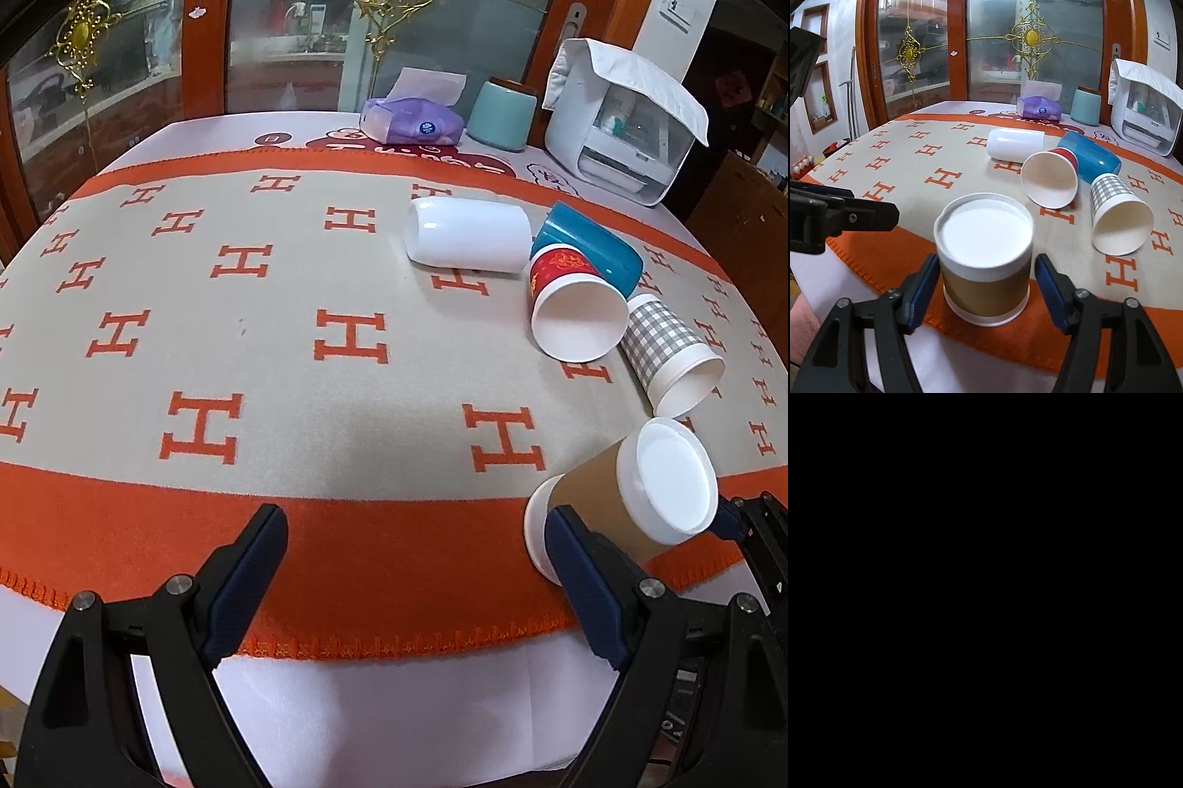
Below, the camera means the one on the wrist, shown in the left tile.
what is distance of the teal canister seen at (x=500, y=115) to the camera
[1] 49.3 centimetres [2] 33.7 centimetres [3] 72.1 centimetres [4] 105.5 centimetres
1
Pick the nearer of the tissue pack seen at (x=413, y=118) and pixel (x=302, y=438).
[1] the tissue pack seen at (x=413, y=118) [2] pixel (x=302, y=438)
2
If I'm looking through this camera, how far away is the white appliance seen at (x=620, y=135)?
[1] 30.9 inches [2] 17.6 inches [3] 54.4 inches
2
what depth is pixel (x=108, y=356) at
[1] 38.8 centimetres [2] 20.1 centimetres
2
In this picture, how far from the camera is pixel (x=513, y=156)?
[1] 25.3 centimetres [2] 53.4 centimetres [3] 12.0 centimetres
2
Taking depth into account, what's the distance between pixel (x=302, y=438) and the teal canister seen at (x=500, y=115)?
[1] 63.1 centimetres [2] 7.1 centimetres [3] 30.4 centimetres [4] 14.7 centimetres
1
